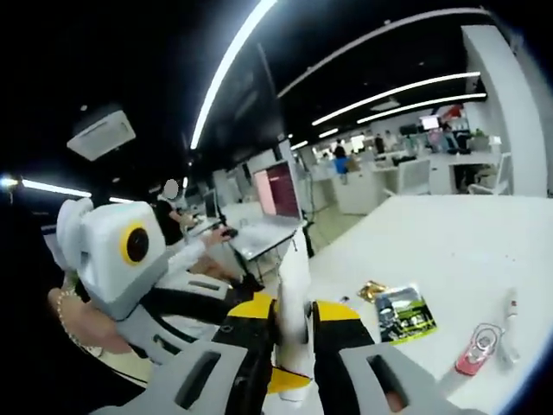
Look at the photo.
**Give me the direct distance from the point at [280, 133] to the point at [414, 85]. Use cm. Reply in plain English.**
The segment joining the point at [280, 133] and the point at [414, 85] has a length of 524.4 centimetres.

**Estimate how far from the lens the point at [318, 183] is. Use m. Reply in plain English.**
The estimated depth of the point at [318, 183] from the camera is 3.919 metres.

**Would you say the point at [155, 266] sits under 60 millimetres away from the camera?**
Nope.

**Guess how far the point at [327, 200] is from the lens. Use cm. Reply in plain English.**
From the viewpoint of this photo, the point at [327, 200] is 407.2 centimetres away.

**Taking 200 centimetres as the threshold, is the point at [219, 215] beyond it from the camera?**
Nope.

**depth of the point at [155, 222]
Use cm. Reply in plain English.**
Relative to the camera, the point at [155, 222] sits at a depth of 10.7 centimetres.

